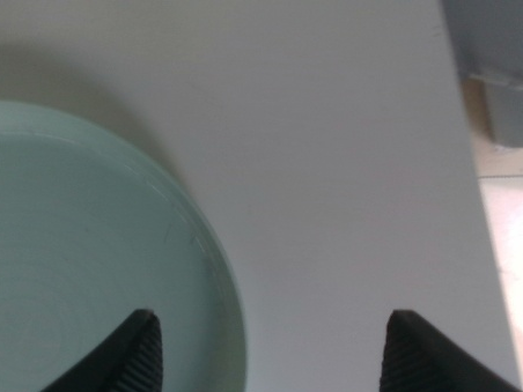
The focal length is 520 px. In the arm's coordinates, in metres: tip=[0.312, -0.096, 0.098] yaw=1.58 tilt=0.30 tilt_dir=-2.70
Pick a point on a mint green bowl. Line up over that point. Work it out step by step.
Mint green bowl: at (43, 236)
Where the gripper would land: (291, 269)
Gap right in the picture ~ -0.098 m
Gap up in the picture ~ 0.012 m
Picture right, in the arm's axes = (cos(yaw), sin(yaw)) = (cos(1.58), sin(1.58)) = (-0.009, 1.000)
Picture up, in the arm's axes = (-sin(yaw), cos(yaw)) = (-1.000, -0.009)
Move = gap right * picture right + gap up * picture up = -0.098 * (-0.009, 1.000) + 0.012 * (-1.000, -0.009) = (-0.011, -0.098) m
Goal = tip + move = (0.312, -0.096) + (-0.011, -0.098) = (0.301, -0.194) m
Length of the move = sqrt((-0.011)**2 + (-0.098)**2) = 0.099 m
Lined up already (within 0.02 m)? 0.099 >= 0.02, so no
